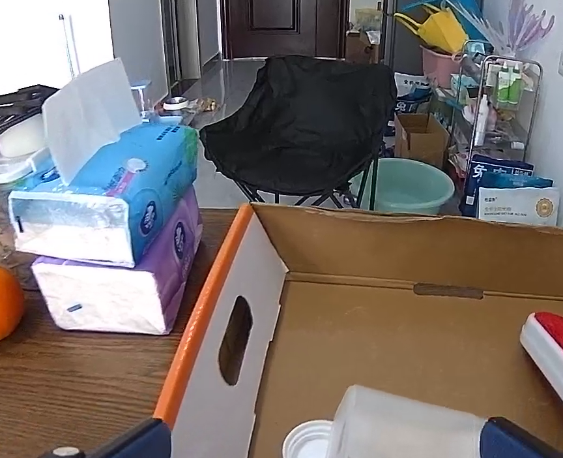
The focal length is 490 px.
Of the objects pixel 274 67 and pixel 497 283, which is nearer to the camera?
pixel 497 283

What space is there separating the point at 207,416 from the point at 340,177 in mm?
1155

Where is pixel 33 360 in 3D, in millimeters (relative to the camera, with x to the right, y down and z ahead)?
(-192, 92, 328)

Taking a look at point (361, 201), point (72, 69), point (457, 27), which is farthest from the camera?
point (72, 69)

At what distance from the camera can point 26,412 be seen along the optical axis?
28.6cm

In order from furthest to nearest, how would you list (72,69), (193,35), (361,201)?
(193,35)
(72,69)
(361,201)

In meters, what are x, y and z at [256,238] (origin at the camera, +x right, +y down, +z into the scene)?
(-0.018, 0.007, 0.355)

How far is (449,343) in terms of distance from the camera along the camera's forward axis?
32.8 cm

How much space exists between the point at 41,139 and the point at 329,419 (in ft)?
1.005

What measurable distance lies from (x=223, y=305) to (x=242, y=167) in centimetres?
116.8

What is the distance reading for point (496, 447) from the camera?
0.358ft

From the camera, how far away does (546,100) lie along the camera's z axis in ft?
5.345

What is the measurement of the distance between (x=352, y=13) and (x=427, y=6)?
195.9 centimetres

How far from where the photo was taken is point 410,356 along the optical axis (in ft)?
1.048

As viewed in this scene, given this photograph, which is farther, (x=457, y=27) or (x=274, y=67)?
(x=457, y=27)

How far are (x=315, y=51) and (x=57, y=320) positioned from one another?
439.5cm

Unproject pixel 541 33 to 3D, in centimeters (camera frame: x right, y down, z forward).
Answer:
(100.8, -82.9, 165.5)

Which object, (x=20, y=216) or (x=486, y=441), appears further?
(x=20, y=216)

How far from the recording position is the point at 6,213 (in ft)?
1.163

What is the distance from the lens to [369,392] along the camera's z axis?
8.87 inches

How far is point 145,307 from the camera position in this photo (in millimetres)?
334

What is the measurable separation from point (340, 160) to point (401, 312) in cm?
109.4

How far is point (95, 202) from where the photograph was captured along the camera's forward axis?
0.294m
